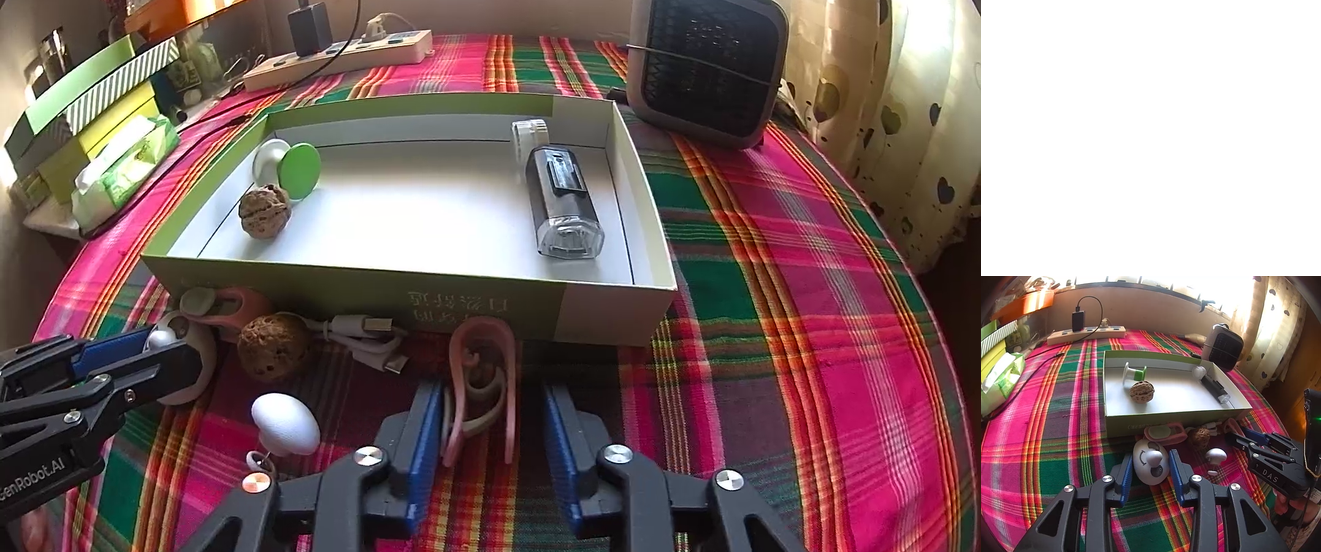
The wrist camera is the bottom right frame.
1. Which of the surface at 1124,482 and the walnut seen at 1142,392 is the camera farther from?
the walnut seen at 1142,392
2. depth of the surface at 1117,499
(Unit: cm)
6 cm
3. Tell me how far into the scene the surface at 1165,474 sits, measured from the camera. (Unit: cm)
11 cm
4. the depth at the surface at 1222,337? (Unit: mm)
257 mm
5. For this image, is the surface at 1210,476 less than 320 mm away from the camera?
yes
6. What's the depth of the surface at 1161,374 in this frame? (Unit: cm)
23 cm
